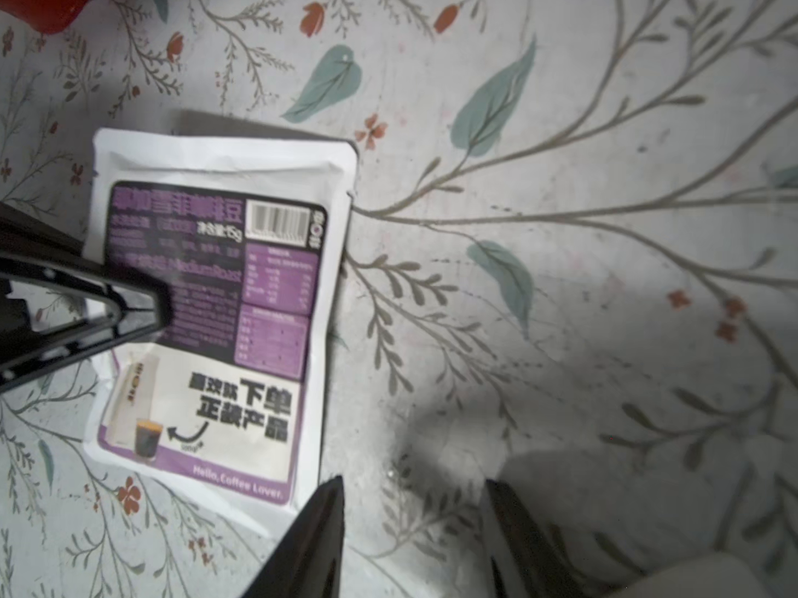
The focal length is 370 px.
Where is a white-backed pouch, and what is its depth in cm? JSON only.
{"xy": [220, 213], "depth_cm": 12.4}
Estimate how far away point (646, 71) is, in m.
0.088
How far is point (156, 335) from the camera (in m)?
0.132
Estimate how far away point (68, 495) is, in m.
0.179
